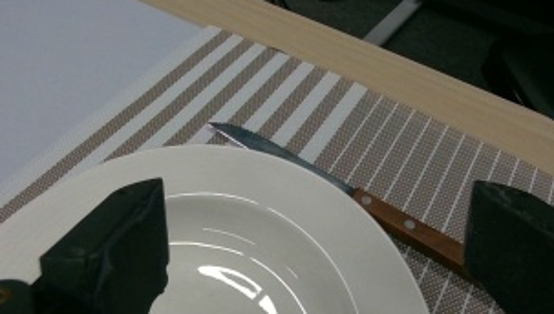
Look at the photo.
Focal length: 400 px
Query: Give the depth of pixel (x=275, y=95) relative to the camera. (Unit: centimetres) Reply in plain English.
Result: Pixel (x=275, y=95) is at a depth of 29.6 cm.
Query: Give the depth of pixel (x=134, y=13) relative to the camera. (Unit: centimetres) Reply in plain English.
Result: Pixel (x=134, y=13) is at a depth of 36.0 cm.
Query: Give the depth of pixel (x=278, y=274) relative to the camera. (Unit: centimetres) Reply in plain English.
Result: Pixel (x=278, y=274) is at a depth of 19.6 cm.
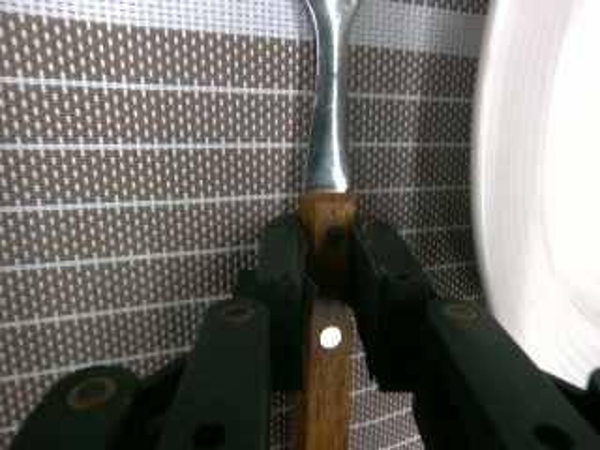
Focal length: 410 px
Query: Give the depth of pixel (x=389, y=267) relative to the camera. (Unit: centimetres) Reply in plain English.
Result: Pixel (x=389, y=267) is at a depth of 7.4 cm.
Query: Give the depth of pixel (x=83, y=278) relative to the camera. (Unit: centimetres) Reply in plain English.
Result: Pixel (x=83, y=278) is at a depth of 9.0 cm.
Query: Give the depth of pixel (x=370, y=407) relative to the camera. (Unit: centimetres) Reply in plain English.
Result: Pixel (x=370, y=407) is at a depth of 13.0 cm.
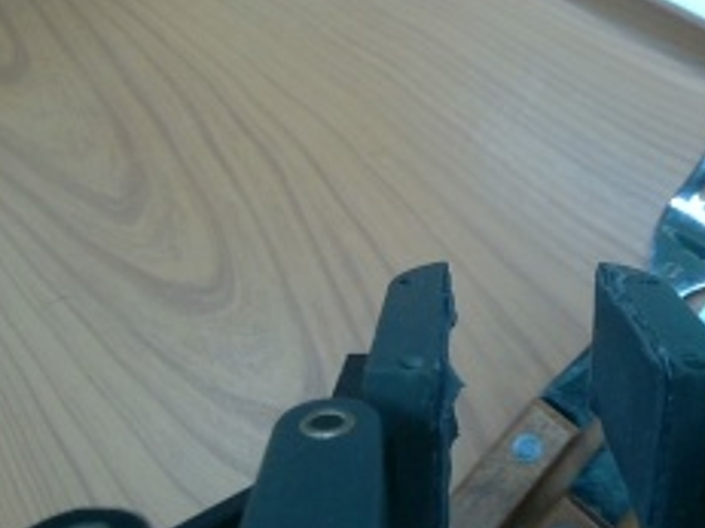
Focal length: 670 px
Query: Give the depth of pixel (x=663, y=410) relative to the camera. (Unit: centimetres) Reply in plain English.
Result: Pixel (x=663, y=410) is at a depth of 6.6 cm.
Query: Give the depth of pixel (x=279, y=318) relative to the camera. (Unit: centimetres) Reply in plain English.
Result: Pixel (x=279, y=318) is at a depth of 18.5 cm.
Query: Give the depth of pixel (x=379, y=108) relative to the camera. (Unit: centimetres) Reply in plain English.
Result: Pixel (x=379, y=108) is at a depth of 20.4 cm.
